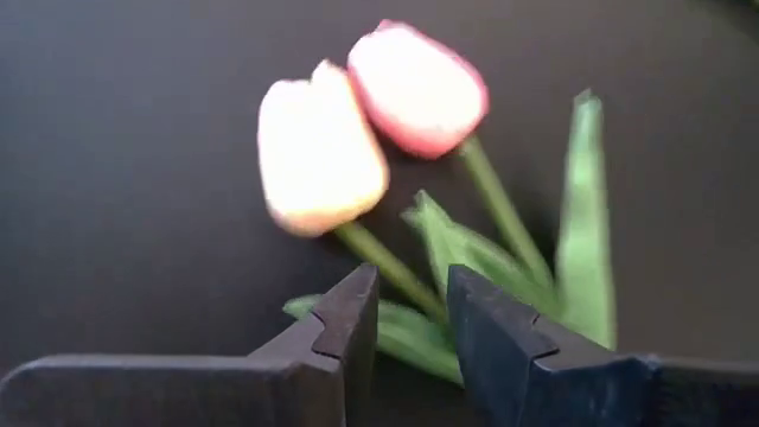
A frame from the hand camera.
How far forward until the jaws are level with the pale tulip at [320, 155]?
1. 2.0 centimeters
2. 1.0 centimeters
1.
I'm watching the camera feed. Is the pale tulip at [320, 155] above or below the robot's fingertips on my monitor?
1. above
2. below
1.
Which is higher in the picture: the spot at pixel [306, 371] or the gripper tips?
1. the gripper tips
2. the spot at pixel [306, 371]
1.
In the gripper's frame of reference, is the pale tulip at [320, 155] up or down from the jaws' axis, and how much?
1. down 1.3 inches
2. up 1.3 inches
2.
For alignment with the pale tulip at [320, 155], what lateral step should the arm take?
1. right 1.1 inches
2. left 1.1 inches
2.
